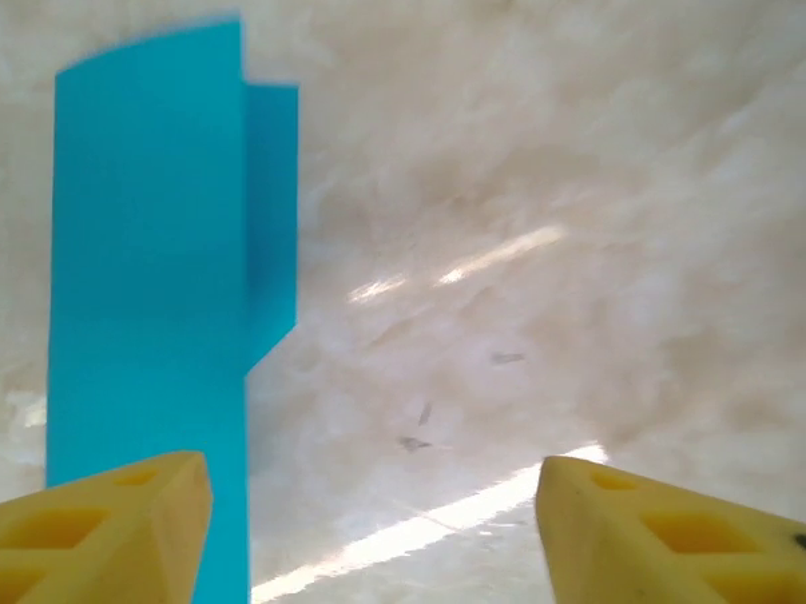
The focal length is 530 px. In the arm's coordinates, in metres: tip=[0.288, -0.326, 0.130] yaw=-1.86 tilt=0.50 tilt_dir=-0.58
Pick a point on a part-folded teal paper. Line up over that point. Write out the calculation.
Part-folded teal paper: pixel (174, 255)
Going straight down, the gripper lands at: (327, 380)
Gap right in the picture: about -0.059 m
Gap up in the picture: about 0.049 m
Picture right, in the arm's axes = (cos(yaw), sin(yaw)) = (cos(-1.86), sin(-1.86)) = (-0.285, -0.958)
Picture up, in the arm's axes = (-sin(yaw), cos(yaw)) = (0.958, -0.285)
Move = gap right * picture right + gap up * picture up = -0.059 * (-0.285, -0.958) + 0.049 * (0.958, -0.285) = (0.064, 0.043) m
Target = tip + move = (0.288, -0.326) + (0.064, 0.043) = (0.352, -0.283) m
Length of the move = sqrt(0.064^2 + 0.043^2) = 0.077 m
Lined up already (within 0.02 m)? 0.077 >= 0.02, so no
